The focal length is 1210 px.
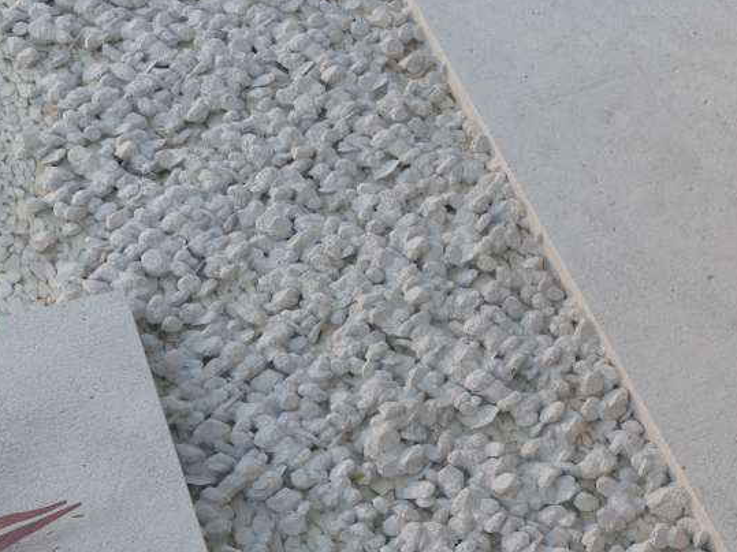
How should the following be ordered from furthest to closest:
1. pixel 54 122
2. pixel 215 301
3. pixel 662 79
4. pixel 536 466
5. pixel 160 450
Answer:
pixel 662 79, pixel 54 122, pixel 215 301, pixel 536 466, pixel 160 450

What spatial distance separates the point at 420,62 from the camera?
8.92 feet

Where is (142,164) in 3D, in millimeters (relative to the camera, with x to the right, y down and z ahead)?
(-462, -228, 2463)

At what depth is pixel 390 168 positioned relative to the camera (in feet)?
8.24

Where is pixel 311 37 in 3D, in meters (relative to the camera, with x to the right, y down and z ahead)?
(-0.13, -0.53, 2.72)

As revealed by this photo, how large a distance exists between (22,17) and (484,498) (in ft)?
4.90

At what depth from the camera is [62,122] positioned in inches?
98.1

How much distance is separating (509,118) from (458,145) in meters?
0.12

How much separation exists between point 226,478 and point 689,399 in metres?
0.85

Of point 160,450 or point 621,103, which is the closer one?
point 160,450

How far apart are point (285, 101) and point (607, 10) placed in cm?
79

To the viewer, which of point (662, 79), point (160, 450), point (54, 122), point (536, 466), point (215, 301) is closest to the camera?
point (160, 450)

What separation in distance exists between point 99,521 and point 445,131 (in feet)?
3.82

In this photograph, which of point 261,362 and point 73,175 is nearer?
point 261,362

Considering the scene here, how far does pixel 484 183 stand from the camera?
2.51 meters

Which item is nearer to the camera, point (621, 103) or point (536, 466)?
point (536, 466)

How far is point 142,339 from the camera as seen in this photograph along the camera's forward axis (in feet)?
7.25

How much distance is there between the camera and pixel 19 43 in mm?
2616

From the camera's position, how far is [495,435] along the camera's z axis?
7.16ft

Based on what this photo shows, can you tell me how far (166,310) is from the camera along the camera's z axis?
2242mm

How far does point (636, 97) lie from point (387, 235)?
669mm

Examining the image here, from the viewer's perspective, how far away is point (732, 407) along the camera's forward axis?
220 centimetres

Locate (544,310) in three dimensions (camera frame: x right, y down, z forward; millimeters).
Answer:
(339, 68, 2350)
